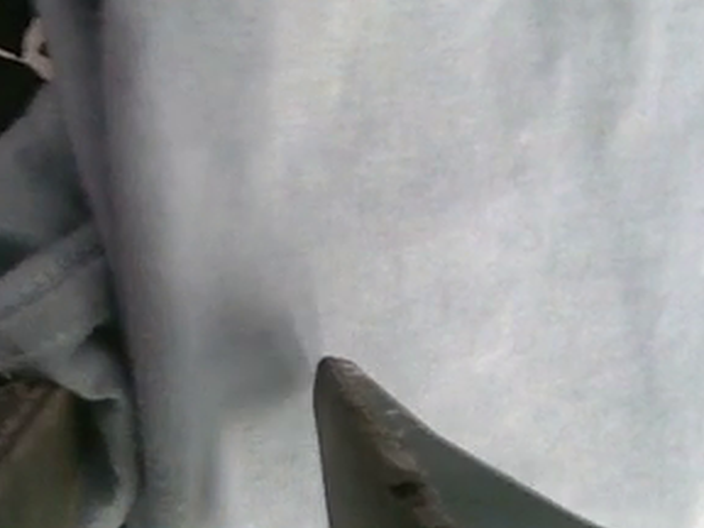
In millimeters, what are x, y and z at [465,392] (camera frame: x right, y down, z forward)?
(21, 24, 185)

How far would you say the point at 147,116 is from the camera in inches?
4.57

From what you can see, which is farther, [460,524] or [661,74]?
[661,74]

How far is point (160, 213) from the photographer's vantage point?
0.400ft

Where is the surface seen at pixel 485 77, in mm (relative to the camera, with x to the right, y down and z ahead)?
(22, -32, 167)

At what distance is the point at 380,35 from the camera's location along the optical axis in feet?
0.48

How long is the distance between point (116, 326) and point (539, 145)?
0.295 feet

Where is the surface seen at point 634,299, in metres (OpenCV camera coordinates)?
(0.059, 0.008, 0.215)

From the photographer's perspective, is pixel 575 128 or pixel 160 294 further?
pixel 575 128

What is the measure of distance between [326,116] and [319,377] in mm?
40

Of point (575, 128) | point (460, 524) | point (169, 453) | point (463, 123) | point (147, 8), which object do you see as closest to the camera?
point (460, 524)

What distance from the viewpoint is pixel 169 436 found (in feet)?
0.43

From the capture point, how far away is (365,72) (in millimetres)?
146

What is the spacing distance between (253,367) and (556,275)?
0.248ft

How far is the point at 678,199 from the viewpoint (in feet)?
0.72

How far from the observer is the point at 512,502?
0.09 meters

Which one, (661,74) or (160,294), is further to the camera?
(661,74)

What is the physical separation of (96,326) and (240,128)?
0.03 metres

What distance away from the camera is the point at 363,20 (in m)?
0.14

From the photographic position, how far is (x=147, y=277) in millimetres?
124

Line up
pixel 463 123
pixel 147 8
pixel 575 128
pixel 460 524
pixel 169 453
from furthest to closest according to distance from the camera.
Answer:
1. pixel 575 128
2. pixel 463 123
3. pixel 169 453
4. pixel 147 8
5. pixel 460 524

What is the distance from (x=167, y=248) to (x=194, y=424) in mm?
27
